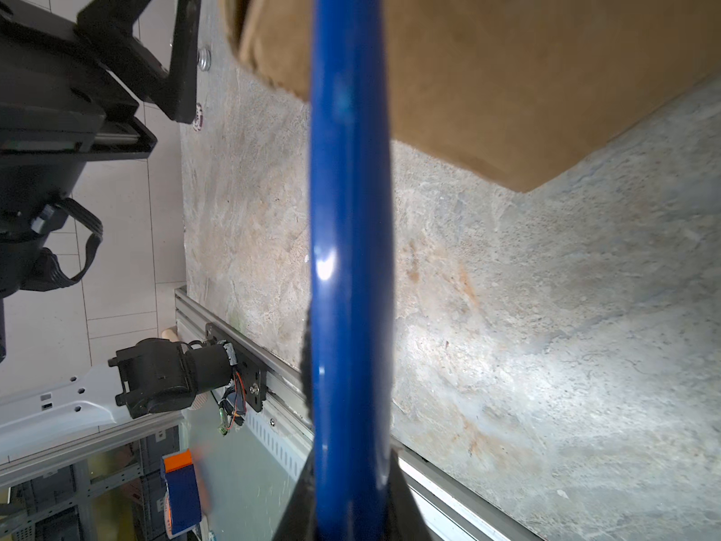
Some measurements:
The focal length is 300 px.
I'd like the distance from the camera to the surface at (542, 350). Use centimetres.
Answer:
Approximately 18.0 centimetres
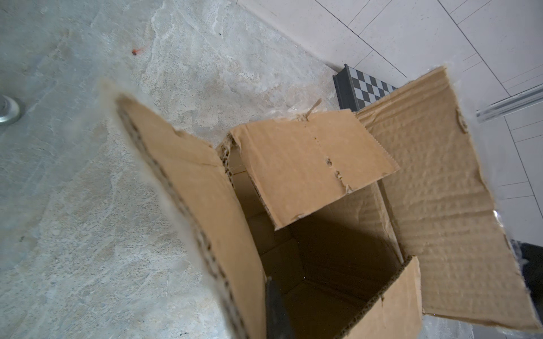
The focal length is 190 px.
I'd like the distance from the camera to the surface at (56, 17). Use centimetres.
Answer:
Approximately 22.6 centimetres
